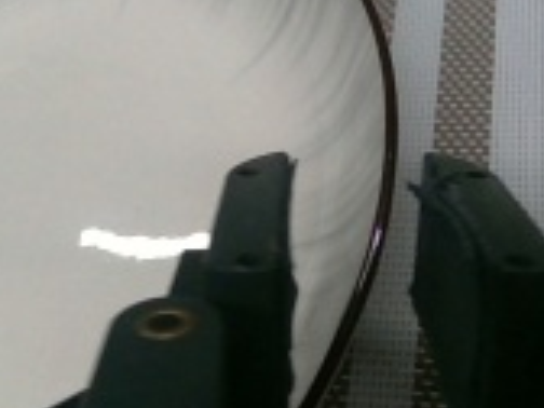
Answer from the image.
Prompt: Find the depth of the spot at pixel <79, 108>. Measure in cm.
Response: 16.4 cm

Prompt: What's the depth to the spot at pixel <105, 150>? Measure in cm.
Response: 15.7 cm

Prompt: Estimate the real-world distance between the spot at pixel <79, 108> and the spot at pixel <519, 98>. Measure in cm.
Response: 9.7 cm

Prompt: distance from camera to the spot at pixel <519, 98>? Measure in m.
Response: 0.139 m

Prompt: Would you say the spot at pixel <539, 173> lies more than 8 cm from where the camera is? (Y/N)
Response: Y

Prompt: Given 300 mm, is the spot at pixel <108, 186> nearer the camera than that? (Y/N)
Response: Y

